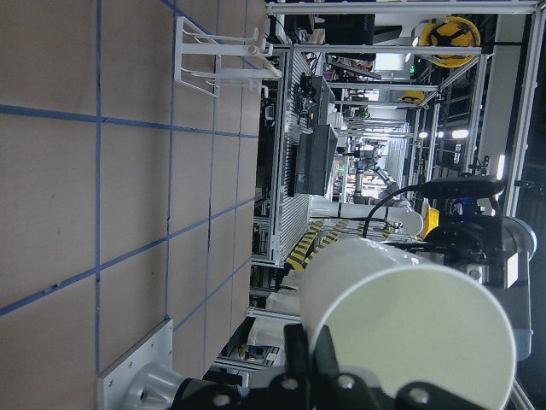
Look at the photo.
Q: Who is nearer to the camera, the spot at pixel 221,284 or the spot at pixel 122,253?
A: The spot at pixel 122,253.
Q: The spot at pixel 291,123 is further than the spot at pixel 134,157 by how much?
A: 149.5 cm.
Q: please estimate depth for the spot at pixel 246,229
A: 151.6 cm.
Q: The spot at pixel 246,229 from the spot at pixel 227,27, distance?
A: 71.5 cm.
Q: Is it the spot at pixel 227,27 or the spot at pixel 415,272 that's farther from the camera?
A: The spot at pixel 227,27.
Q: Judging from the image, how far is the spot at pixel 122,253 from the spot at pixel 134,157?
A: 17.5 cm.
Q: How far off is the spot at pixel 221,284 from the spot at pixel 291,123?
A: 120.9 cm.
